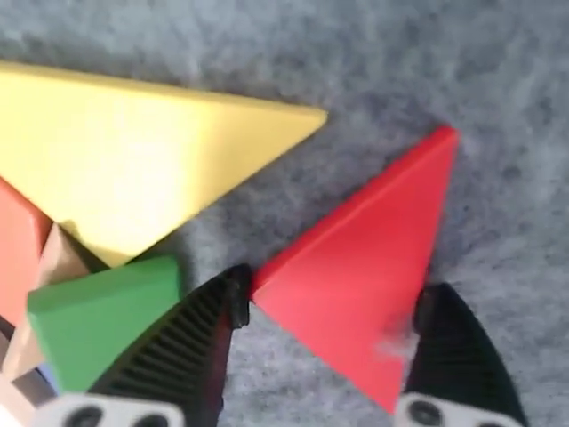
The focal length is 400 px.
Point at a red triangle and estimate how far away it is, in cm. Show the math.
Pixel: (356, 258)
Opposite edges: (294, 241), (427, 272)
Span in the image = √((427 - 294)² + (272 - 241)²) = 137 px
Physical span ≈ 3.6 cm
Depth = focal length · physical span / span in the image = 400 · 3.6 / 137 = 10.5 cm
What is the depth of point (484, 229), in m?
0.11
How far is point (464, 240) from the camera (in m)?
0.11
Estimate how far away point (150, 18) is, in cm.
8.6
